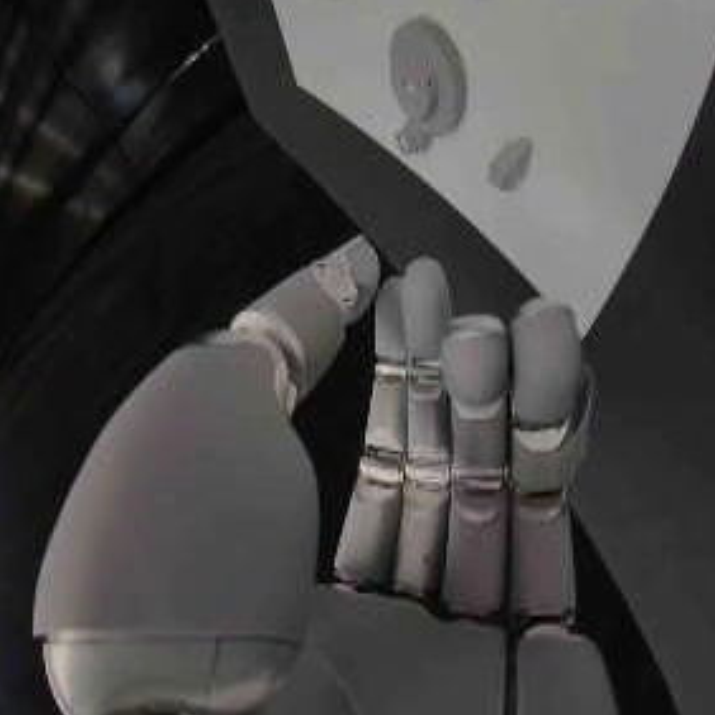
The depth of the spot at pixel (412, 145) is 24 cm.
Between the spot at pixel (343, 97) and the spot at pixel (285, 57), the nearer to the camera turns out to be the spot at pixel (343, 97).
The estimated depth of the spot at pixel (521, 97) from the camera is 15 cm.
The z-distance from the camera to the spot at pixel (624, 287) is 15 cm.
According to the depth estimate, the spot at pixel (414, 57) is 18 cm from the camera.
